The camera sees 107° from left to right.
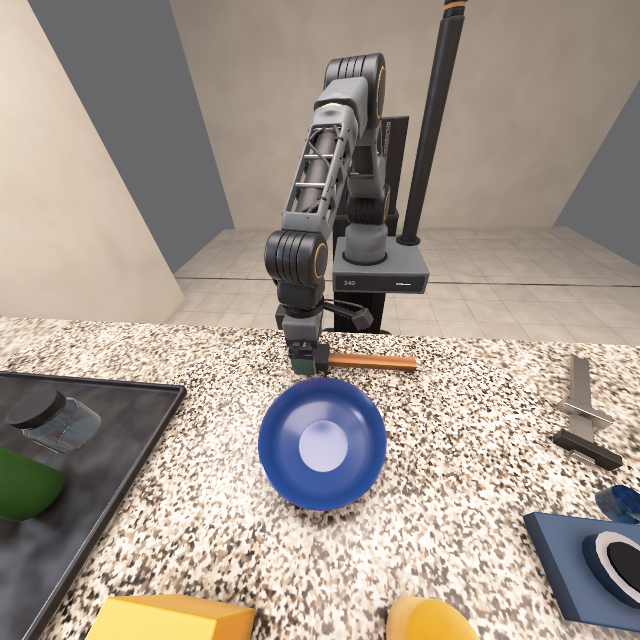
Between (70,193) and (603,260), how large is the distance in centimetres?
444.0

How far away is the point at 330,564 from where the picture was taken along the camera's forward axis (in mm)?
267

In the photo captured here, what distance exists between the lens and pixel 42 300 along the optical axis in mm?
1195

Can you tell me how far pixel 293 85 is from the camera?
2.43m

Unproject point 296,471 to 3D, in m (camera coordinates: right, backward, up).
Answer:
(-0.033, -0.327, -0.211)

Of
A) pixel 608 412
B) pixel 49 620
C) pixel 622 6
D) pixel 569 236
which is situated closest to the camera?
pixel 49 620

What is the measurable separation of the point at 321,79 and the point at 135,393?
3244mm

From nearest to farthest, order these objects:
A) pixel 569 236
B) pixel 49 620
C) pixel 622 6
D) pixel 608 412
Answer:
pixel 49 620
pixel 608 412
pixel 622 6
pixel 569 236

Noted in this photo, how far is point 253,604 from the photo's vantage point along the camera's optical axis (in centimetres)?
24.8

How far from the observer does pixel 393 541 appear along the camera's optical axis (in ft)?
0.91

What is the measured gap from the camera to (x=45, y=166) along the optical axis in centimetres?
118.7

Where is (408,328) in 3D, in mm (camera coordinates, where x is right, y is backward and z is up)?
(688, -1821, -66)

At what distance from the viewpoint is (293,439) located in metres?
0.36

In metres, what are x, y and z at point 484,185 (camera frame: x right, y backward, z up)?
(1.969, -2.804, 1.610)

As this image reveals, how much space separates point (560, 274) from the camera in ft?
7.42

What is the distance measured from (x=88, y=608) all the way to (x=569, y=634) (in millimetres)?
488

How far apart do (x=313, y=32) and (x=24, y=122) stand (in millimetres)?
2443

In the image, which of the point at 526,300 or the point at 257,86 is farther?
the point at 257,86

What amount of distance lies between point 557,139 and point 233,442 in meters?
3.96

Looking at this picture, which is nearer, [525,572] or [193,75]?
[525,572]

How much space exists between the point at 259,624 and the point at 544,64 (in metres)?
3.89

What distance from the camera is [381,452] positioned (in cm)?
30.5
